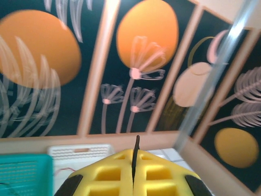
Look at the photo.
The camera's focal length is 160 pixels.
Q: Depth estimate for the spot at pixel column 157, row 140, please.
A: 91.8 cm.
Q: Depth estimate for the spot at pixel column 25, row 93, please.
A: 50.5 cm.
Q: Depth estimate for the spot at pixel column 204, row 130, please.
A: 87.4 cm.
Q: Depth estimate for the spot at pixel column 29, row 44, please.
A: 45.0 cm.
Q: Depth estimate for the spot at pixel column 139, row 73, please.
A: 65.4 cm.
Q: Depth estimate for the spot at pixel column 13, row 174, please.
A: 51.0 cm.
